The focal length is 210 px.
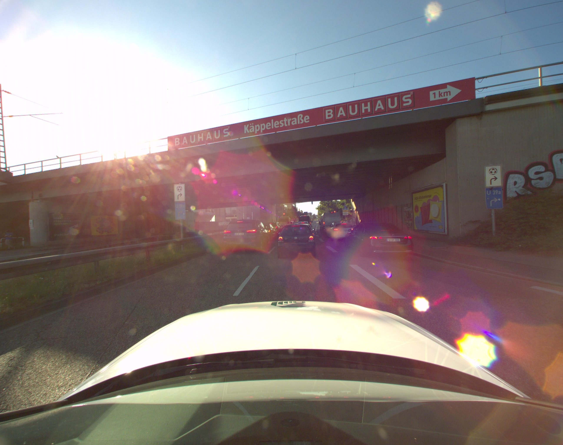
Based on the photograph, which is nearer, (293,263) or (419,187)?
(293,263)

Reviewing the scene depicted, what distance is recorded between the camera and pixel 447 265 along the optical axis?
711cm

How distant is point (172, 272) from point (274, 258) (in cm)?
377

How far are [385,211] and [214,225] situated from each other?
48.2 metres

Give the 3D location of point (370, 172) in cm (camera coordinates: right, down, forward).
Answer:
(672, -376, 1660)

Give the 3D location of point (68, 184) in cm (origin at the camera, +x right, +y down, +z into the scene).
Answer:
(-2147, -358, 2088)

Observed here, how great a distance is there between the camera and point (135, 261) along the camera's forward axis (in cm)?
695

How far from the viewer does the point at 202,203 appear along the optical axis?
33852 mm

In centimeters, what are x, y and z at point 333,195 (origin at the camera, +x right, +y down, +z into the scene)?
(736, -382, 3219)

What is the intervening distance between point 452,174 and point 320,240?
9.11 metres

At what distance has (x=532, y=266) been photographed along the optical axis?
5778mm

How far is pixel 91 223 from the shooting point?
85.6 feet

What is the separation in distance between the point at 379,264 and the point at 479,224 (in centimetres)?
676

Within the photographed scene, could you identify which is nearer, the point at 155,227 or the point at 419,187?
the point at 419,187

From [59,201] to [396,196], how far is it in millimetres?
35720

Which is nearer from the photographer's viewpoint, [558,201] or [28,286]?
[28,286]

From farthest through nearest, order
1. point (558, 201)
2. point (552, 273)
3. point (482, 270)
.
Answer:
1. point (558, 201)
2. point (482, 270)
3. point (552, 273)

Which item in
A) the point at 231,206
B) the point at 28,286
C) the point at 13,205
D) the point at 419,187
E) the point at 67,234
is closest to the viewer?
the point at 28,286

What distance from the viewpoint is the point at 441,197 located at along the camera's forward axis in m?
11.6

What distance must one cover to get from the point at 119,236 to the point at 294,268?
3305 cm

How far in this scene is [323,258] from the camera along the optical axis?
8682mm

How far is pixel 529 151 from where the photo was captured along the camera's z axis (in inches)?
374

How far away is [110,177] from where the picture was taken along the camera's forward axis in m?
19.3
